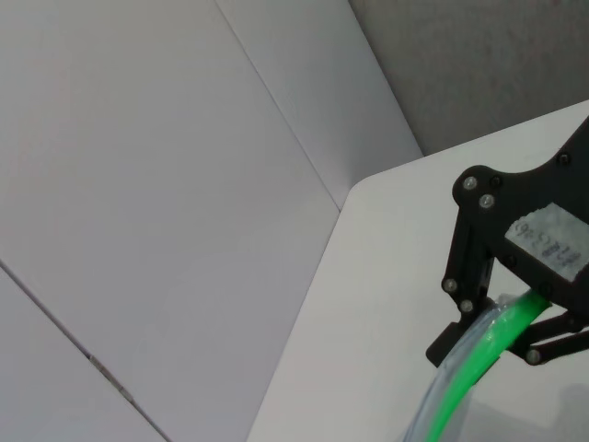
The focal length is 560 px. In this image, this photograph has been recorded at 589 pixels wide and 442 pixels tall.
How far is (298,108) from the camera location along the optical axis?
2.195ft

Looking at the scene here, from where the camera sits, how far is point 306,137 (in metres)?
0.669

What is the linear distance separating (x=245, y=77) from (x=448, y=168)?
0.811 feet

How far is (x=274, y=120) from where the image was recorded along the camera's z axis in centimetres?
62.2

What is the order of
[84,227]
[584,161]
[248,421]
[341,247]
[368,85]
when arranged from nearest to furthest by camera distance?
[584,161]
[84,227]
[248,421]
[341,247]
[368,85]

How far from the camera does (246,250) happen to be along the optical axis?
535 mm

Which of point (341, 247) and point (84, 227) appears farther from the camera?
point (341, 247)

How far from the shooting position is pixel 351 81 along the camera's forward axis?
802mm

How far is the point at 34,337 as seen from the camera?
1.154 ft

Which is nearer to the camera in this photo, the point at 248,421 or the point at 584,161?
the point at 584,161

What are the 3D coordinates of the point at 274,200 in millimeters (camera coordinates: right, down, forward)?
(-14, -24, 588)

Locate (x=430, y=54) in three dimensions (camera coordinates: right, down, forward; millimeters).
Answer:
(212, -253, 845)

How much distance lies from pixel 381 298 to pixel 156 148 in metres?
0.239

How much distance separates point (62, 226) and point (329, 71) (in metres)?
0.474

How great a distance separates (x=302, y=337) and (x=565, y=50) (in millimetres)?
544

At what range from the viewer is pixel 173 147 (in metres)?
0.484

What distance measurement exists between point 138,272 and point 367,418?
0.201 meters

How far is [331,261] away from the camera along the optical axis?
623mm

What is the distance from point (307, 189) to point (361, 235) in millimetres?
82

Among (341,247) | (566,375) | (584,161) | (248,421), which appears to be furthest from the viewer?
(341,247)

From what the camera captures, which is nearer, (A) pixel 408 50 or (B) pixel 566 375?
(B) pixel 566 375

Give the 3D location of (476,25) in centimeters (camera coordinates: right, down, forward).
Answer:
(26.2, -27.6, 78.9)

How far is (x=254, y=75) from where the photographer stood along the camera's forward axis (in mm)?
609
